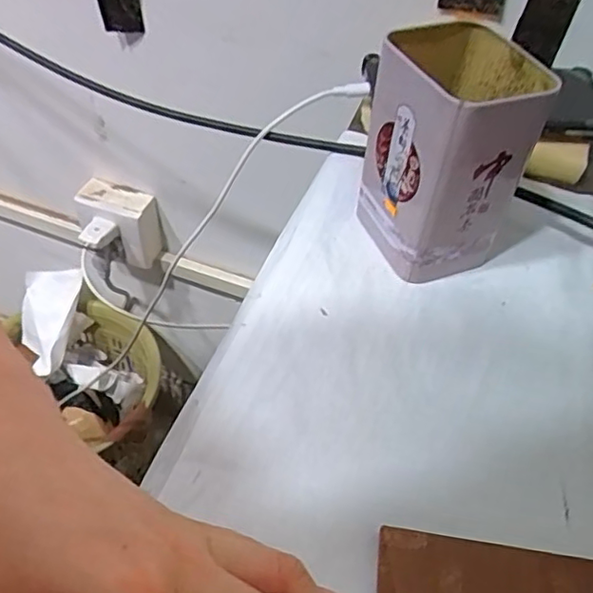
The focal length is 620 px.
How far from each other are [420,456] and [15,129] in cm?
64.8

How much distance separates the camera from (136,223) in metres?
0.699

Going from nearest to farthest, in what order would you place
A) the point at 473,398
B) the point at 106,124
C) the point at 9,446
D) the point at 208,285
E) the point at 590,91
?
the point at 9,446 < the point at 473,398 < the point at 590,91 < the point at 106,124 < the point at 208,285

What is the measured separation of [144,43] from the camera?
57.6 centimetres

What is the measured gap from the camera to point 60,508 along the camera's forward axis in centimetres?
19.3

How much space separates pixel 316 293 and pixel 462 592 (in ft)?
0.525

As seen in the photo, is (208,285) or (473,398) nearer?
(473,398)

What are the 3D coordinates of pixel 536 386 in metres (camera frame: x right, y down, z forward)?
(0.118, 0.044, 0.306)

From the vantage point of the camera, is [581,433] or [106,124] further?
[106,124]

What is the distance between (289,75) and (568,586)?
445mm

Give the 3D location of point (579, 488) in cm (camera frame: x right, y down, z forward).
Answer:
(12.3, 8.4, 27.1)

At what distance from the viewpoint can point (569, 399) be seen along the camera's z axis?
30.1 cm

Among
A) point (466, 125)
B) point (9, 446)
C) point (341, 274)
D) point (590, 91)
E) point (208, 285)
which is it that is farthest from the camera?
point (208, 285)

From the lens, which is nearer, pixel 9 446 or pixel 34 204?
pixel 9 446

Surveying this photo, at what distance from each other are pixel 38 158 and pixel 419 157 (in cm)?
59.1

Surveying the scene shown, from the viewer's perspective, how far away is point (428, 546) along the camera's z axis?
0.248 metres

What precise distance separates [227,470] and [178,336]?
2.091 ft

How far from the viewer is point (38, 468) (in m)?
0.202

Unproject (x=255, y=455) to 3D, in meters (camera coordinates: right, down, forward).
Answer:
(-0.018, 0.071, 0.277)

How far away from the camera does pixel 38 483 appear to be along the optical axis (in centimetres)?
19.8

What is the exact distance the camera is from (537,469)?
0.275 meters

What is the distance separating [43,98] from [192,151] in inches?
7.12

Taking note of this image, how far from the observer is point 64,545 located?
18.5 cm
